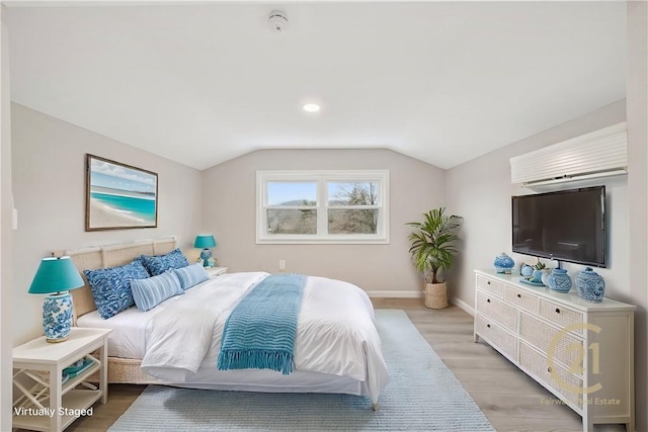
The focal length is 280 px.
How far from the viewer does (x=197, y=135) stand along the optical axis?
10.9 ft

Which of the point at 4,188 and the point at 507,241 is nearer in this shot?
the point at 4,188

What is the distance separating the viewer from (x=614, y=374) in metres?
1.63

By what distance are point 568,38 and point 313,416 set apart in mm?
2820

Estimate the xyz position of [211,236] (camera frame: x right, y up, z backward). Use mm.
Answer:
(-1699, -305, -4230)

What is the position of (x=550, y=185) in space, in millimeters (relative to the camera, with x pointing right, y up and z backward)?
(2000, 268, -2484)

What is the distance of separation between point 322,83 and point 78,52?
1.63 m

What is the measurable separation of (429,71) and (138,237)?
331cm

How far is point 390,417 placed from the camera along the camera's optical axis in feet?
6.18

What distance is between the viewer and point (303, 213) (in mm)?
4777

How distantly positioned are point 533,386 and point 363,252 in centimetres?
270

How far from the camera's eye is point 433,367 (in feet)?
8.09

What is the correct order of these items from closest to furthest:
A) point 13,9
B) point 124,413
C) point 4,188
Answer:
1. point 4,188
2. point 13,9
3. point 124,413

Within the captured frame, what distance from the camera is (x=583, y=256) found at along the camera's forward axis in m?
2.08

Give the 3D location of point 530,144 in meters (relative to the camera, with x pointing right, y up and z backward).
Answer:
(2.05, 0.72, -2.80)

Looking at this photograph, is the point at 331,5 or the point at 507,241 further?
the point at 507,241

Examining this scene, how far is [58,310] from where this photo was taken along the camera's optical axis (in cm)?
183

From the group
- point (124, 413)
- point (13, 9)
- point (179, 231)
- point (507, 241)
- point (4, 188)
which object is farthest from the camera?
point (179, 231)

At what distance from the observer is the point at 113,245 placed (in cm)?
267

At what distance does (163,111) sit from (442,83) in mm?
2479

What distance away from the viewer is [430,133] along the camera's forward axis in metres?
3.37

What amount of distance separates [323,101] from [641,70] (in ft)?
6.95

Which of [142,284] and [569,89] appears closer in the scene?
[569,89]
